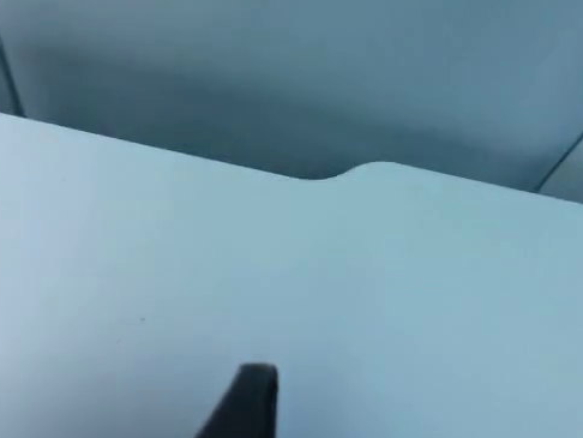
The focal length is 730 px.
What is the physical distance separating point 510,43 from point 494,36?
0.036 ft

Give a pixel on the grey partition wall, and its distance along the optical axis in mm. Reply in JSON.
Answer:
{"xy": [320, 46], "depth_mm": 458}

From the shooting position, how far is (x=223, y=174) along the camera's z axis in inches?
18.65

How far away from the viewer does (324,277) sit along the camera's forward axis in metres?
0.449

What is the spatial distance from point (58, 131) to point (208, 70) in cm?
10.6

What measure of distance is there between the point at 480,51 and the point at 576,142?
0.359 ft

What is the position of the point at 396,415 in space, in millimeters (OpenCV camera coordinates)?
(60, 112, 415)

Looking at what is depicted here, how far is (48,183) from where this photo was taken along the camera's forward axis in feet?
1.489

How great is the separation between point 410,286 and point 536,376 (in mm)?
91

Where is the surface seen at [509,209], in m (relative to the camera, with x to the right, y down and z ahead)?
(0.147, -0.006, 0.492)

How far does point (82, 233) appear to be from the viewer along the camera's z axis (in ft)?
1.448

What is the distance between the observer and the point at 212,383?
40.9cm

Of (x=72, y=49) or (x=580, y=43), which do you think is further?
(x=72, y=49)

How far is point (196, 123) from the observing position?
552 millimetres

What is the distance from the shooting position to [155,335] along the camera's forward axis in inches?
16.46

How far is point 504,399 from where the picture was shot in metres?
0.429

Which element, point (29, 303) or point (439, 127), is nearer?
point (29, 303)
